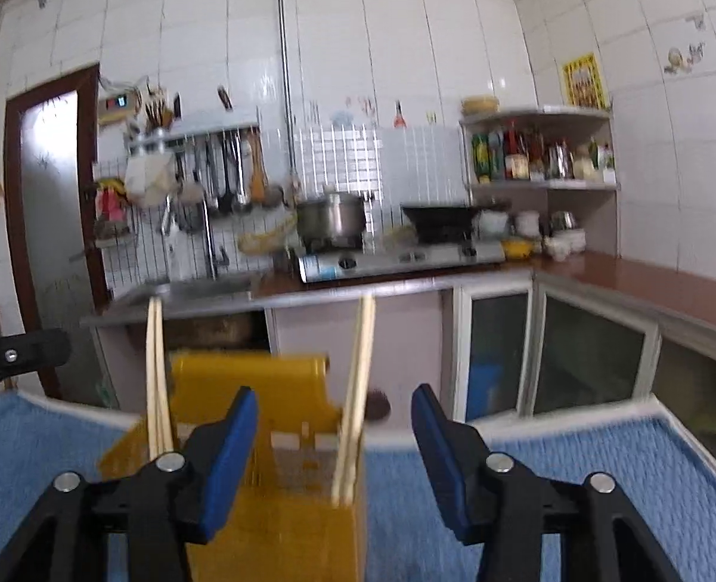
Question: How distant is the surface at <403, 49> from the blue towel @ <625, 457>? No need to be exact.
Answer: 72 in

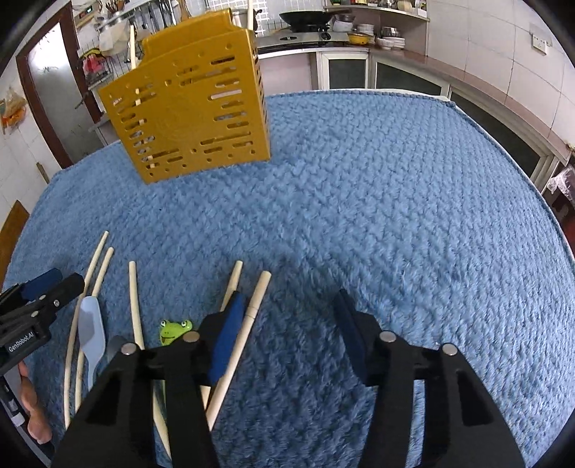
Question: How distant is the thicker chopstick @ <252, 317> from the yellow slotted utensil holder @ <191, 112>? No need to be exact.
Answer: 7 in

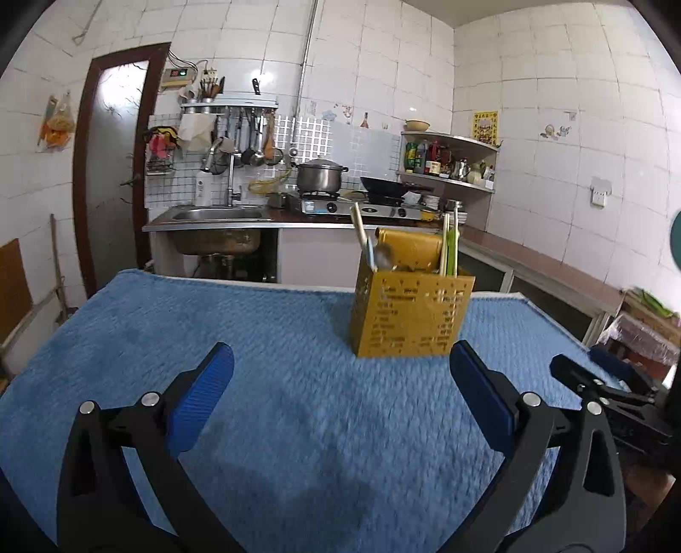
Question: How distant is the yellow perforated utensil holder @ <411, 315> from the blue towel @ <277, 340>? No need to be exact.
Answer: 7 in

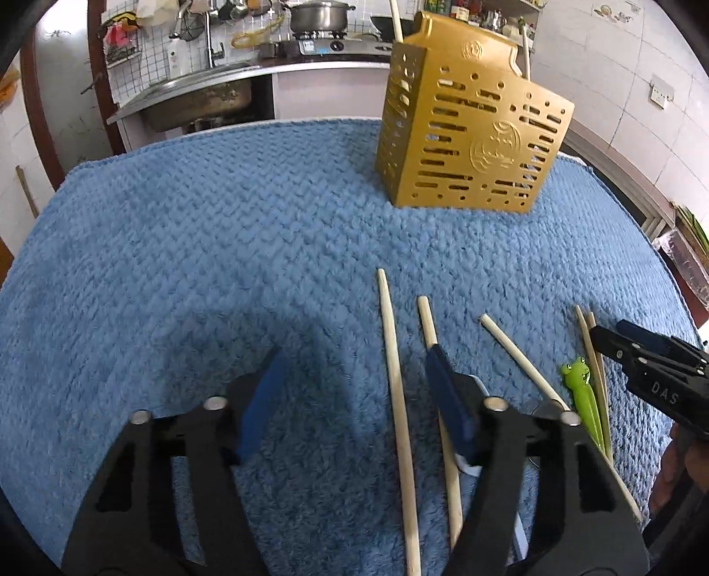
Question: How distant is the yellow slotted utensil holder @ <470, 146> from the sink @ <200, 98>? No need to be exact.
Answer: 39 in

